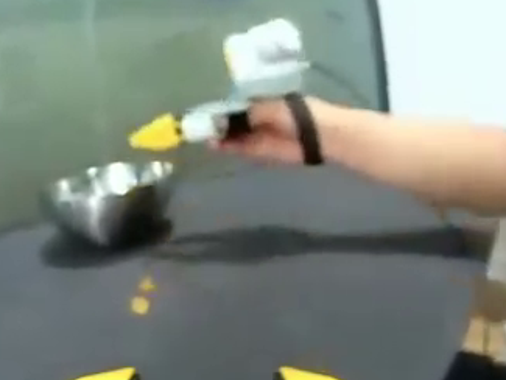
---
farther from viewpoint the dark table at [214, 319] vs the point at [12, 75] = The point at [12, 75].
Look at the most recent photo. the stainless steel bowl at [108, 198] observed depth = 34.9 cm.
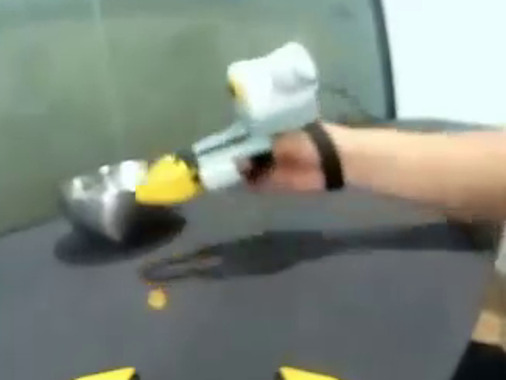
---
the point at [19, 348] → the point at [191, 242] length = 24.9 cm.
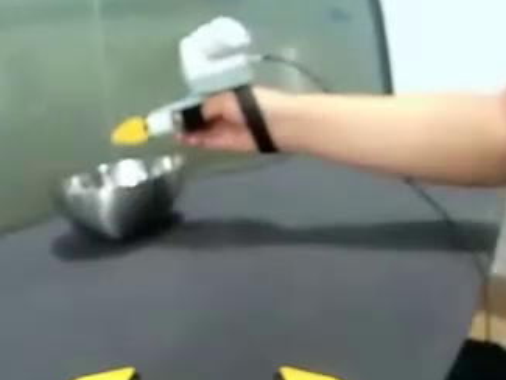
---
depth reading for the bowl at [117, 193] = 36.1 cm.
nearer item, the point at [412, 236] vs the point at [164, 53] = The point at [412, 236].
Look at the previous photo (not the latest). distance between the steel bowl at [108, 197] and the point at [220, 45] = 65.2 cm.
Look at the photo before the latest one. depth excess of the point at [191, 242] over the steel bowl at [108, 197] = 6.0 cm.
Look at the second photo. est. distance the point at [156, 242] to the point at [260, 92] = 25.0 cm.
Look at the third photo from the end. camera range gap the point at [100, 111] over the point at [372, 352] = 46.3 cm.
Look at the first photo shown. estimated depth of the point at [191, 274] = 33.9 cm.
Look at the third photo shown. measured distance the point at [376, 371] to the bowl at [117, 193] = 32.1 cm.
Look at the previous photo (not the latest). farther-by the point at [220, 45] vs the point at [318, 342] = 63.2 cm.
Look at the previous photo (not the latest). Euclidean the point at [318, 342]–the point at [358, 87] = 133.8 cm.
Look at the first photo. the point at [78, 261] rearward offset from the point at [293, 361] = 17.0 cm.
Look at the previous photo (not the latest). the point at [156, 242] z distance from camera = 42.7 cm.
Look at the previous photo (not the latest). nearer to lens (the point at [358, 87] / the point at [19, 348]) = The point at [19, 348].
